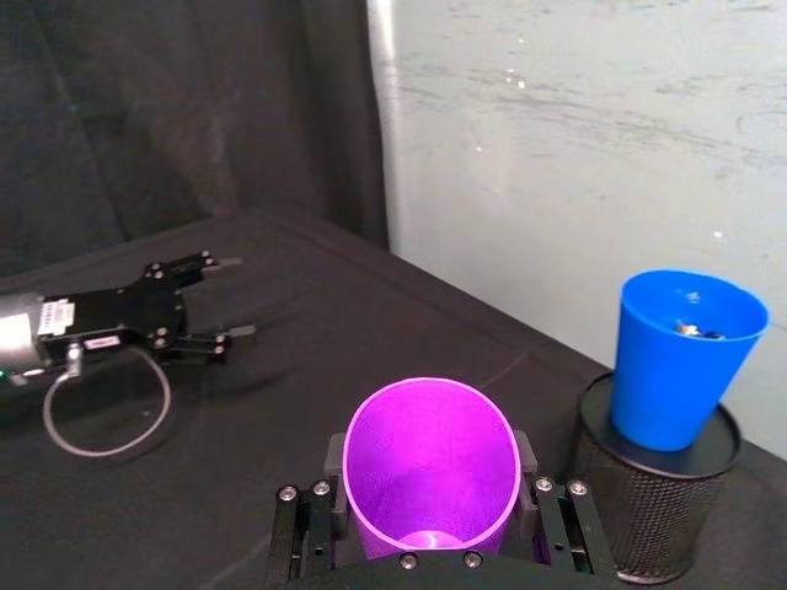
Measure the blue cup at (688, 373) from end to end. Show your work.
Physical size ≈ 9.1 cm
Edges: (682, 449), (697, 275)
Size in the image = √((697 − 682)² + (449 − 275)²) = 175 px
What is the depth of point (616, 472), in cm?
25.7
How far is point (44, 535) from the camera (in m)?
0.336
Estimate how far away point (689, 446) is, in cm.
25.6
